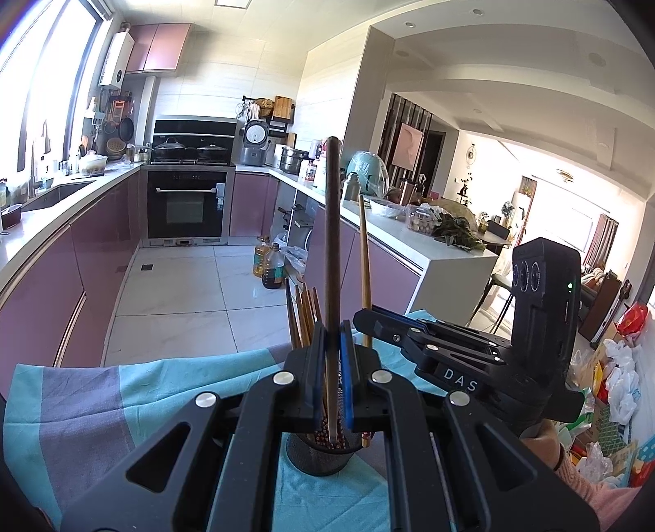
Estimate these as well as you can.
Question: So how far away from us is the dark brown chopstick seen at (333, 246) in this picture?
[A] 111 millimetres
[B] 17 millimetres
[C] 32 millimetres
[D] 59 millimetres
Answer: A

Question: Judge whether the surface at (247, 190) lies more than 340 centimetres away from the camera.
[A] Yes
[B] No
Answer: B

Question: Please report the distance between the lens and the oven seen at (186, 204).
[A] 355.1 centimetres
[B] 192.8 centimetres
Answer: B

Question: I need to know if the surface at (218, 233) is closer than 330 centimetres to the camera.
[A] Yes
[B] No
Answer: A

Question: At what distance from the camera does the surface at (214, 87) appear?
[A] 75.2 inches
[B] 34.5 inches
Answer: A

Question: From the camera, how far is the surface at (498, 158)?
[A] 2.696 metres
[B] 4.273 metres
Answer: B

